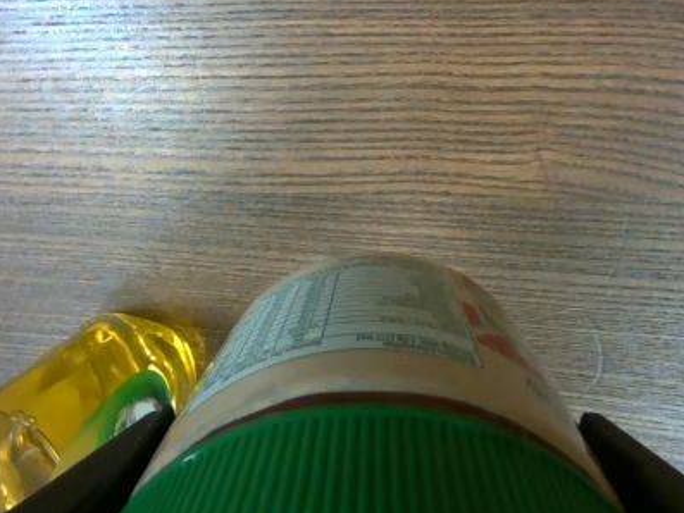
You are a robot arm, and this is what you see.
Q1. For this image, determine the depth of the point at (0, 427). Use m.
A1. Roughly 0.142 metres.

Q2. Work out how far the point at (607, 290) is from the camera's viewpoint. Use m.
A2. Roughly 0.167 metres.

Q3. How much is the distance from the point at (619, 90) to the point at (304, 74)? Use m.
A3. Roughly 0.090 metres.

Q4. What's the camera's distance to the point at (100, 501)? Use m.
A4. Roughly 0.071 metres.

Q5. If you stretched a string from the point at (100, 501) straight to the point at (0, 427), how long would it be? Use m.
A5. Roughly 0.090 metres.

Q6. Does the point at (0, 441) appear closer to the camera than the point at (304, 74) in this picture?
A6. Yep.

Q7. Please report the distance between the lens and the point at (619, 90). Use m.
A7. Roughly 0.148 metres.

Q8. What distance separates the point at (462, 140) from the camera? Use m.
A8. Roughly 0.162 metres.

